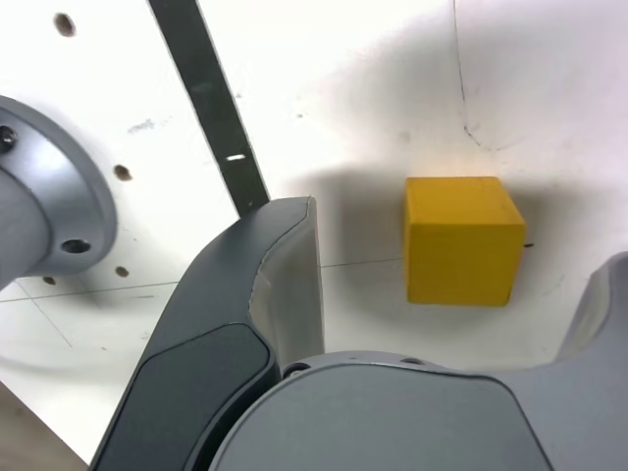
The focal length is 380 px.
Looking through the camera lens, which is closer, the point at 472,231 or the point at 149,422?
the point at 149,422

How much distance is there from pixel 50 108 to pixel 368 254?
170 mm

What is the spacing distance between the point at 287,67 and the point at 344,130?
0.035 m

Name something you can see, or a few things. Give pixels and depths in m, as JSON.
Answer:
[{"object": "yellow cube", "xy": [461, 239], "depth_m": 0.140}]

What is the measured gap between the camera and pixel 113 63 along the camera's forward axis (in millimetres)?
164

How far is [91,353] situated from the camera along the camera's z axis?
0.288 meters

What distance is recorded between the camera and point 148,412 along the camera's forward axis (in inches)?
2.41

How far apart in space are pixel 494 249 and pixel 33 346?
332mm

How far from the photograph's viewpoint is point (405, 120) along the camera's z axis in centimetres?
15.9

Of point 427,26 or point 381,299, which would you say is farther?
point 381,299

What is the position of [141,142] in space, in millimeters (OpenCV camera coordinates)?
(-81, -45, 183)

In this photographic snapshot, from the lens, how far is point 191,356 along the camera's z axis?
6.9 cm

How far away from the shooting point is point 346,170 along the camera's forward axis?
175 mm

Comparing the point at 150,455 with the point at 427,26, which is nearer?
the point at 150,455

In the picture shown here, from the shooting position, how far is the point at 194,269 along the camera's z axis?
3.55 inches

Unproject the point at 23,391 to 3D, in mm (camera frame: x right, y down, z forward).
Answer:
(-255, 137, 336)

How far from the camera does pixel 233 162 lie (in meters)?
0.181

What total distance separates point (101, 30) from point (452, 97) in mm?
146
